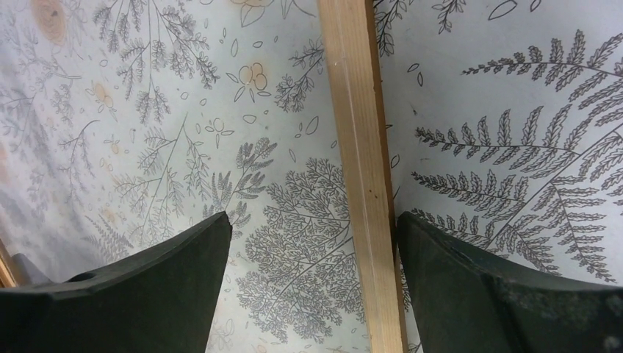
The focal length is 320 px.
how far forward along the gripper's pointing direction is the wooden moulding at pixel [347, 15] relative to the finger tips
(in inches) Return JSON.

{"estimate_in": 1.8}

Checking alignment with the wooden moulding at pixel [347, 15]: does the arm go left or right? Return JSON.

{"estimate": "right"}

